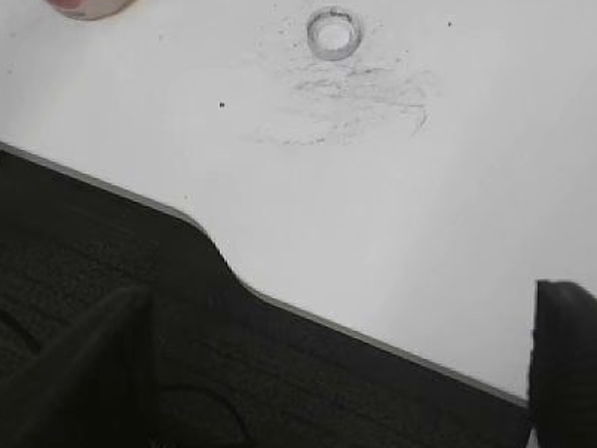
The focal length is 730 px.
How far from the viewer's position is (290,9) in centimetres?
42.0

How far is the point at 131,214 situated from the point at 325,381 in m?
0.45

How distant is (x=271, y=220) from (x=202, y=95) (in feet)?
0.28

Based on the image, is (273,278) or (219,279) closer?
(273,278)

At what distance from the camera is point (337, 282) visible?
0.36m

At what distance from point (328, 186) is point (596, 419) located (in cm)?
28.8

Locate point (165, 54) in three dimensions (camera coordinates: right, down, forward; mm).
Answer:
(-75, -96, 416)

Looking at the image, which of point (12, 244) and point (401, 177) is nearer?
point (401, 177)

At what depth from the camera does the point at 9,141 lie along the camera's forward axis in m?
0.41

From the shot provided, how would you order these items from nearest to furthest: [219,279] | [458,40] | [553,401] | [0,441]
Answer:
[0,441] → [553,401] → [458,40] → [219,279]

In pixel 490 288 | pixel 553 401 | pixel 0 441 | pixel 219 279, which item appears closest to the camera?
pixel 0 441

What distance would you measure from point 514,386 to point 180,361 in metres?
0.92

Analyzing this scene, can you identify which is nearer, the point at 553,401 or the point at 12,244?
the point at 553,401

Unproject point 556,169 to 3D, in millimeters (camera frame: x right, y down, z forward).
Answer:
(133, -28, 367)

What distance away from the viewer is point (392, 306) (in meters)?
0.35

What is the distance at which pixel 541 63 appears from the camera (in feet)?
1.28

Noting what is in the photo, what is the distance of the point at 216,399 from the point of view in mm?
1162

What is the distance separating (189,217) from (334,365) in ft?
2.68

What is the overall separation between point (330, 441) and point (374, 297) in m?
0.82

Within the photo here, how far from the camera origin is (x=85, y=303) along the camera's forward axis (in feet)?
4.08

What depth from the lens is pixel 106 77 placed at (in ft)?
1.36

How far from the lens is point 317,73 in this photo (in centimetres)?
40.2

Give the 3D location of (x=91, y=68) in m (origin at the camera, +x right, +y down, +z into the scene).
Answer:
(-0.116, -0.087, 0.417)
